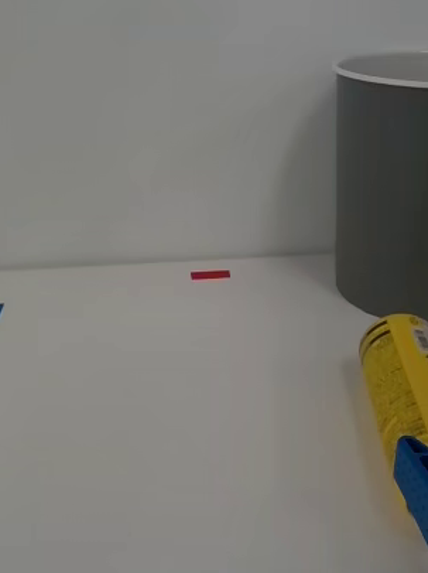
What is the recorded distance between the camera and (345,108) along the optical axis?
0.512 metres

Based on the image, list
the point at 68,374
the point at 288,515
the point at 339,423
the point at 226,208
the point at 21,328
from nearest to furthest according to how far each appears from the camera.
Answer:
the point at 288,515 → the point at 339,423 → the point at 68,374 → the point at 21,328 → the point at 226,208

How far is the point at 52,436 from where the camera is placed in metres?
0.425

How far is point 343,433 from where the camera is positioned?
1.385 ft

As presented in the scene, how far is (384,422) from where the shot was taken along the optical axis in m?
0.379

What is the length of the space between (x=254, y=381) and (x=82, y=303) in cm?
23.1

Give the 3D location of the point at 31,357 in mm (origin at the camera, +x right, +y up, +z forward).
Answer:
(-174, -68, 523)

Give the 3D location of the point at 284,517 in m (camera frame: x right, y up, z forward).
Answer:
(0.046, -0.149, 0.358)

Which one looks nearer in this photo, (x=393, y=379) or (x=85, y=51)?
(x=393, y=379)

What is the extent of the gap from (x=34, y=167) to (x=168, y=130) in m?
0.158

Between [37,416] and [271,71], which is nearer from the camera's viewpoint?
[37,416]

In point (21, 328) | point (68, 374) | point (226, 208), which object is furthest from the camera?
point (226, 208)

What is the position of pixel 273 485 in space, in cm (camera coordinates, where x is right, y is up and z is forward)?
(4.1, -13.7, 37.9)

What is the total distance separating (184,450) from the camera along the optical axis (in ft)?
1.345

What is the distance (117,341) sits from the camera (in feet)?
1.778

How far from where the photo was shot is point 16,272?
68.4 cm

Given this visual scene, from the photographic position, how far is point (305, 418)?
1.440 feet

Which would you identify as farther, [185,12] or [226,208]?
[226,208]

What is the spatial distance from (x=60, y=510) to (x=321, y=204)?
1.505 ft

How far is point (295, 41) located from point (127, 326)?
341 millimetres

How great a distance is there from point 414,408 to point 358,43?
1.315 feet

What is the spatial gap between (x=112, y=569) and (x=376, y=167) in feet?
1.257

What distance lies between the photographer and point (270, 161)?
64.3cm
